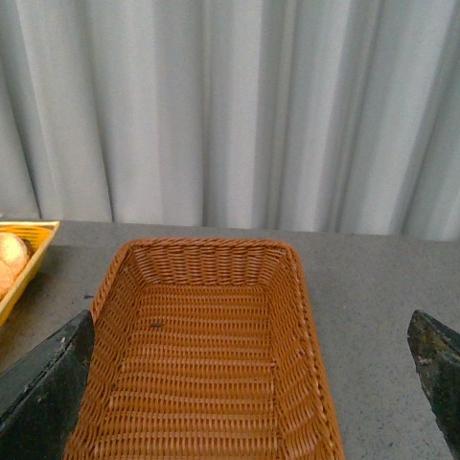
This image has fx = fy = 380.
How much more must the gripper move forward for its fingers to be level with the basket at (x=208, y=369)?
211 millimetres
Which way and how far, horizontally and vertically, to line the fingers up with the basket at (x=208, y=369)?
13 millimetres to the left and 266 millimetres down
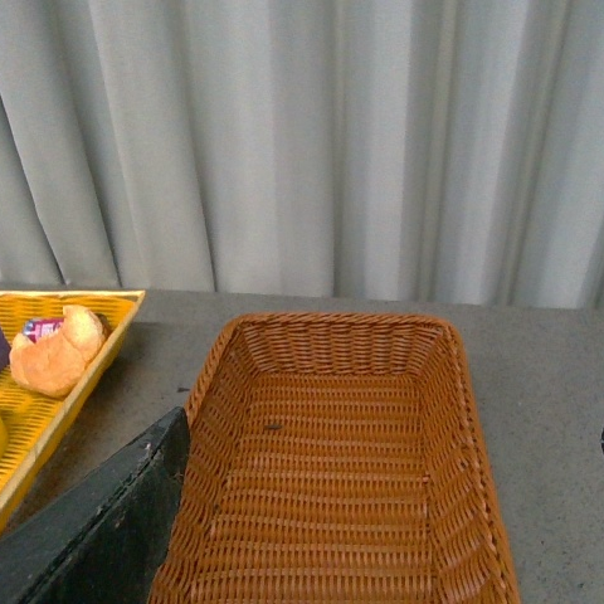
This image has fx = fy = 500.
How much more must the gripper move forward for its fingers to be level with the basket at (x=337, y=485)?
211 millimetres
Which way and how far, horizontally and vertically, to line the fingers up with the basket at (x=337, y=485)?
15 millimetres to the left and 266 millimetres down
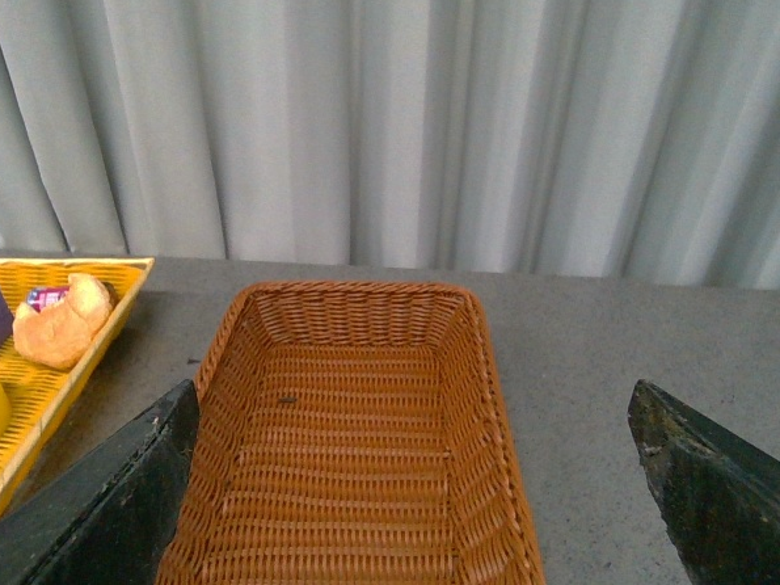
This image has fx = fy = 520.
How much more must the gripper move forward for its fingers to be level with the basket at (x=355, y=459)?
211 millimetres
Which way and how far, horizontally and vertically, to line the fingers up with the basket at (x=355, y=459)?
13 millimetres to the left and 265 millimetres down
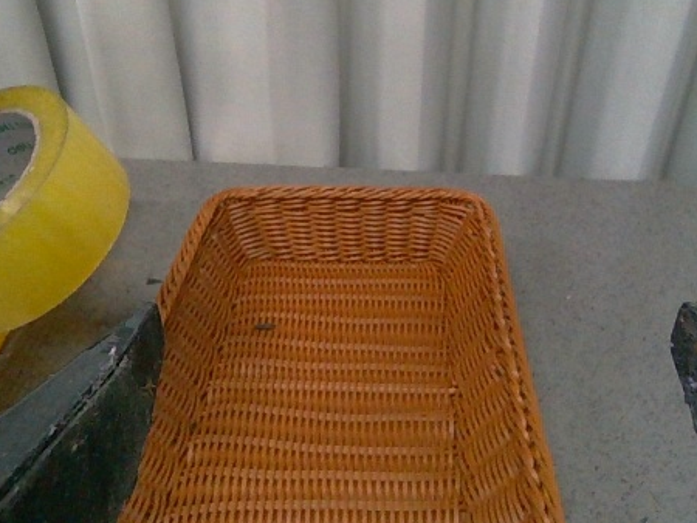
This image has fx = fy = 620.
How much more must the gripper move forward for its fingers to be level with the basket at (x=346, y=398)?
209 millimetres
Which way and how far, horizontally and vertically, to line the fingers up with the basket at (x=346, y=398)?
15 millimetres to the left and 265 millimetres down
